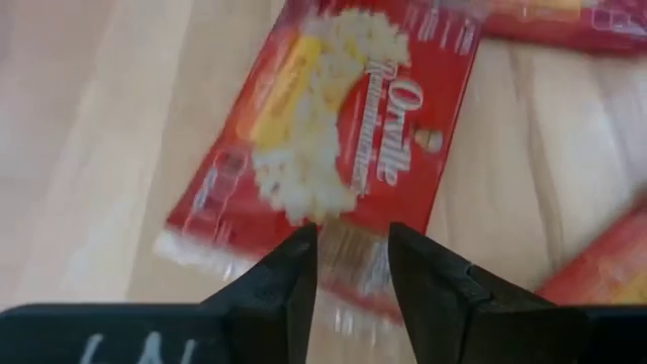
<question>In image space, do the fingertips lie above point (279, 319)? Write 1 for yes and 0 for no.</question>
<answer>1</answer>
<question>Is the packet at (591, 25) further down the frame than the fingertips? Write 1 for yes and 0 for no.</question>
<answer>0</answer>
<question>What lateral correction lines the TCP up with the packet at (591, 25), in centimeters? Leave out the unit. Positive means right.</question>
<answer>13.8</answer>
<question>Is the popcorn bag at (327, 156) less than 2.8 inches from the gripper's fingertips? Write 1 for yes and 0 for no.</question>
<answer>1</answer>
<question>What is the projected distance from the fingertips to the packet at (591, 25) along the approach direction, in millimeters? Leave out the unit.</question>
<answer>105</answer>
